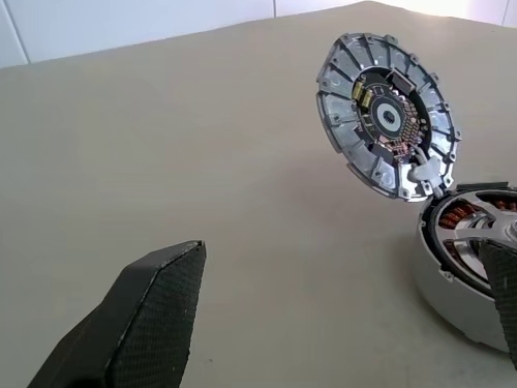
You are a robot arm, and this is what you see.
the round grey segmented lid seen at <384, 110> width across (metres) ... 0.056
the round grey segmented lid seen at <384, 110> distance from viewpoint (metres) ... 0.195
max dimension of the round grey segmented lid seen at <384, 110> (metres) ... 0.086
